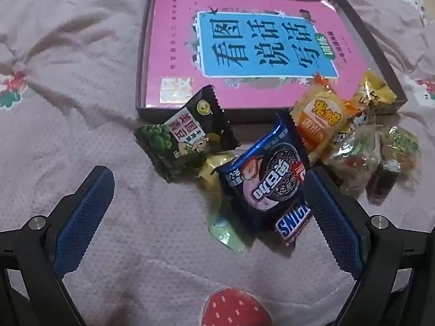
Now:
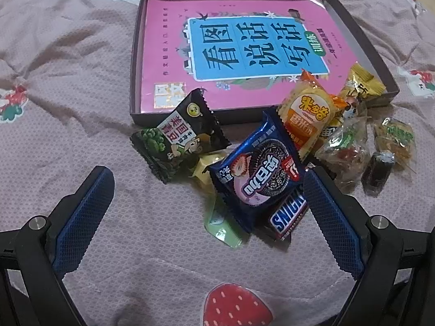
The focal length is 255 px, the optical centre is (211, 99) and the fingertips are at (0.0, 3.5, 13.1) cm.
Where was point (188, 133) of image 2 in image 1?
[197, 132]
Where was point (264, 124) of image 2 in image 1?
[277, 127]
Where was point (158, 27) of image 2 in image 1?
[166, 19]
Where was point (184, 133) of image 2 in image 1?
[193, 131]
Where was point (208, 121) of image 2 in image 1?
[218, 120]
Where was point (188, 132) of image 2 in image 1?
[197, 131]
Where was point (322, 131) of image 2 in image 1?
[332, 137]
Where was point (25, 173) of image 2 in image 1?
[21, 164]
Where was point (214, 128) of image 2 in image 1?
[224, 127]
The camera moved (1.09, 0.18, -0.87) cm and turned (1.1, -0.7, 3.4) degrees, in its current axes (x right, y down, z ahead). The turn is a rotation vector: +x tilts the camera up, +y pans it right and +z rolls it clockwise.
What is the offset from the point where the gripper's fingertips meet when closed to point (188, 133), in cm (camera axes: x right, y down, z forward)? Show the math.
Match in image 1: (197, 132)
Lens distortion: small
Without the rotation = (197, 132) rotated by (-1.1, 0.7, -3.4) degrees = (202, 138)
Parallax in x = 202 - 188 = 14 px
Pixels from centre = 202 - 211 = -9 px
Depth = (focal length · move right - pixels from centre · move ahead) / parallax = (255 · 1.09 - (-9) · (-0.87)) / 14 = (277.95 - 7.83) / 14 = 270.12 / 14 = 19.3 cm
Right of the camera = (x - centre x) · depth / focal length = (188 - 211) · 19.3 / 255 = -1.7 cm
Down from the camera = (y - centre y) · depth / focal length = (133 - 99) · 19.3 / 255 = 2.6 cm
From the fingertips = (right, down, depth) - fingertips = (-1.7, 2.6, 19.3) - (0.0, 3.5, 13.1) = (-1.7, -0.9, 6.2) cm
Between the fingers? no
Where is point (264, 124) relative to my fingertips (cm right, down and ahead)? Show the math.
Match in image 1: (277, 127)
Lens distortion: small
Without the rotation = (277, 127) rotated by (-1.1, 0.7, -3.4) degrees = (282, 128)
Parallax in x = 282 - 264 = 18 px
Pixels from centre = 282 - 211 = 71 px
Depth = (focal length · move right - pixels from centre · move ahead) / parallax = (255 · 1.09 - 71 · (-0.87)) / 18 = (277.95 - (-61.77)) / 18 = 339.72 / 18 = 18.9 cm
Right of the camera = (x - centre x) · depth / focal length = (264 - 211) · 18.9 / 255 = 3.9 cm
Down from the camera = (y - centre y) · depth / focal length = (124 - 99) · 18.9 / 255 = 1.9 cm
From the fingertips = (right, down, depth) - fingertips = (3.9, 1.9, 18.9) - (0.0, 3.5, 13.1) = (3.9, -1.6, 5.8) cm
Between the fingers? no
